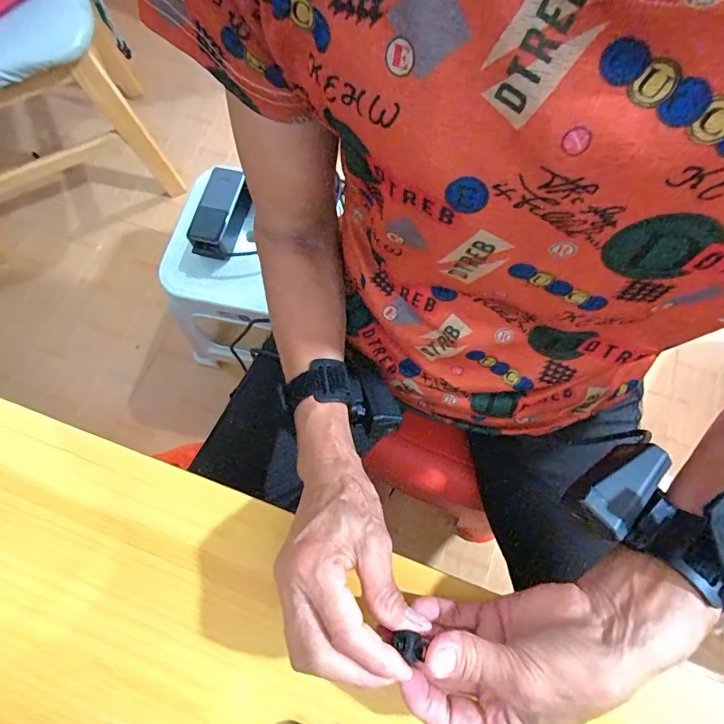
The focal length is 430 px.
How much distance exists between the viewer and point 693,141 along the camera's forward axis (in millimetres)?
142

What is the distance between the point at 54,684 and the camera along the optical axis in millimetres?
276

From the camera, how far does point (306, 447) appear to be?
31.0cm

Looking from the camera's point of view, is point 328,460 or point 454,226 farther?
point 328,460

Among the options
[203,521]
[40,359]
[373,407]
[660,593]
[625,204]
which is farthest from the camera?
[40,359]

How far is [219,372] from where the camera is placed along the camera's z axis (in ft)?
2.715

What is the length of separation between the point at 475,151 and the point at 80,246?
911 millimetres

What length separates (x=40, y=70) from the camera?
60.4 cm

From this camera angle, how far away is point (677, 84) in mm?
138

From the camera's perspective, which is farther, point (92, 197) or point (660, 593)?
point (92, 197)

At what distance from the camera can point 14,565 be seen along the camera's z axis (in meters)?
0.296

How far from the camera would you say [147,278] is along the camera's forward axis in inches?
33.87

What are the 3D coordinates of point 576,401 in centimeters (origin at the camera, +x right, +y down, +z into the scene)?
(17.7, 3.3, 35.8)

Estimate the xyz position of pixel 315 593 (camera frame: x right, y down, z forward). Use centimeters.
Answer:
(-2.5, 12.4, 23.3)

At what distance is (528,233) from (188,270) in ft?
1.785

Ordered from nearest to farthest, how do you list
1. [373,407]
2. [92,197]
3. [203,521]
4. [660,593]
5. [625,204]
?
1. [625,204]
2. [660,593]
3. [203,521]
4. [373,407]
5. [92,197]

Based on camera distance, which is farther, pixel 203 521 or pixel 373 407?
pixel 373 407

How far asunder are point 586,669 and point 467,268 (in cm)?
20.9

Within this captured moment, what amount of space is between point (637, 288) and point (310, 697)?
312 millimetres

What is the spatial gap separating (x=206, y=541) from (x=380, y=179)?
0.263m

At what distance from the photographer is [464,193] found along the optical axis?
0.188 m

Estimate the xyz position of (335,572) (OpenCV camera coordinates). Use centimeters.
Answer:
(-1.4, 11.6, 23.8)

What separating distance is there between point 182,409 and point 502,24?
77.5 centimetres
